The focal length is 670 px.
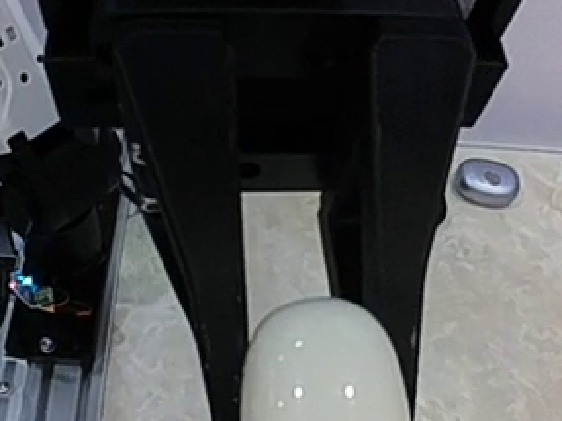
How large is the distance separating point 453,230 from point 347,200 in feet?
1.534

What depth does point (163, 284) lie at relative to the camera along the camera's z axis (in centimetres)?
53.1

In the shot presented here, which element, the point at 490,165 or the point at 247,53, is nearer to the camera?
the point at 247,53

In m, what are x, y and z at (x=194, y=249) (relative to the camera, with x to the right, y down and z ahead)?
(-0.014, 0.006, 0.107)

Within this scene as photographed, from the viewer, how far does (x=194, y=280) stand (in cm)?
10.7

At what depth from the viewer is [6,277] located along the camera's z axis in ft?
1.509

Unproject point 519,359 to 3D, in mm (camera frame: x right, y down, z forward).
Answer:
(192, 121, 507)

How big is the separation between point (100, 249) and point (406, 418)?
456mm

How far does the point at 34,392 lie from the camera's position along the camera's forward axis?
0.455 m

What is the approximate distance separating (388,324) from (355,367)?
0.080 feet

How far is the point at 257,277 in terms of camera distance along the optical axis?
54.5 cm

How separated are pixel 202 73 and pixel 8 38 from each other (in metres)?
0.335

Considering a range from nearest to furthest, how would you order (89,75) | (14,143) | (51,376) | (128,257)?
(89,75), (14,143), (51,376), (128,257)

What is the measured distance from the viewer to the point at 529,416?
0.474 metres

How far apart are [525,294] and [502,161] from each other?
0.561 feet

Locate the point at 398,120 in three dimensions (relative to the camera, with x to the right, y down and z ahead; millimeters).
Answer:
(20, -16, 115)

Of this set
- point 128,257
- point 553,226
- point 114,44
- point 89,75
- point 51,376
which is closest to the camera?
point 114,44

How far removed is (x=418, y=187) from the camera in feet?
0.373

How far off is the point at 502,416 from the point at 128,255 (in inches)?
12.82

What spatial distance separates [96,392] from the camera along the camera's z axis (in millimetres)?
462

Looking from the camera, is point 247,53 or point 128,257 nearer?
point 247,53

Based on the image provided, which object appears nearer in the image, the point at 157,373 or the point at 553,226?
the point at 157,373

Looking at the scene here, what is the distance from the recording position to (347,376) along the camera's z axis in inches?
3.41
